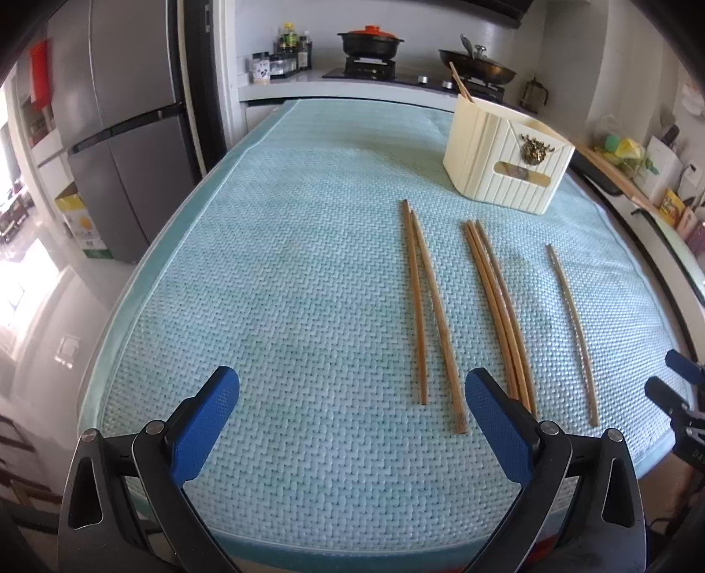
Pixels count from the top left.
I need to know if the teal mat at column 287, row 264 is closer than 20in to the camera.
yes
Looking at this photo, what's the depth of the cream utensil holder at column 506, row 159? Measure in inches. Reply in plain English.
As far as I can tell, the cream utensil holder at column 506, row 159 is 10.8in from the camera.
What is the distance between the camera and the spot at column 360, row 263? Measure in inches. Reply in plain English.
The camera is separated from the spot at column 360, row 263 by 9.5in.
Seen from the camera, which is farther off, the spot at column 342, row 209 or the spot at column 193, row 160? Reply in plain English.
Of the spot at column 342, row 209 and the spot at column 193, row 160, the more distant from the viewpoint is the spot at column 193, row 160.
